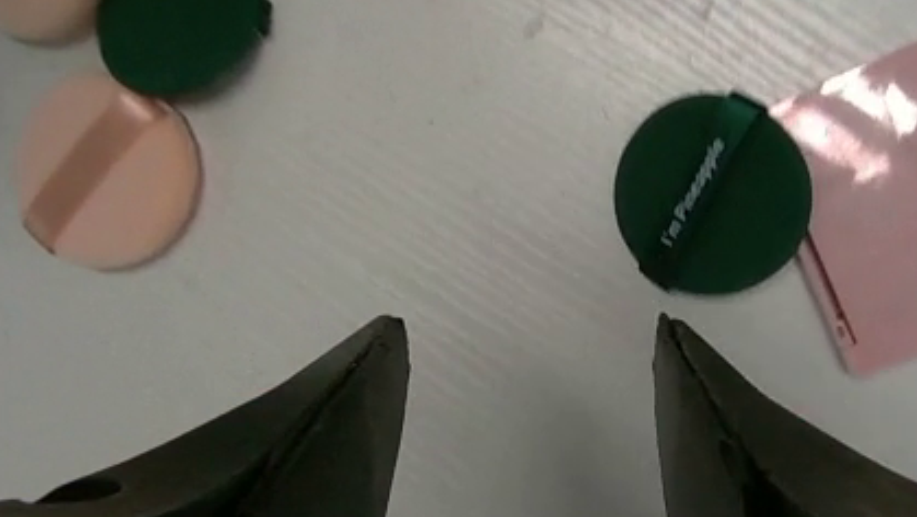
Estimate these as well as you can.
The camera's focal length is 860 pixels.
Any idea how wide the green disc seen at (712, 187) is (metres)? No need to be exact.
0.05
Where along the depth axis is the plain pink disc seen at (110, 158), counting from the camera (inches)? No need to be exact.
10
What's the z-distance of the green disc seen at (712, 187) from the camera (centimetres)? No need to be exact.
22
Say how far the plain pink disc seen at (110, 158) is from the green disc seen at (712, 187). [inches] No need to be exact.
7
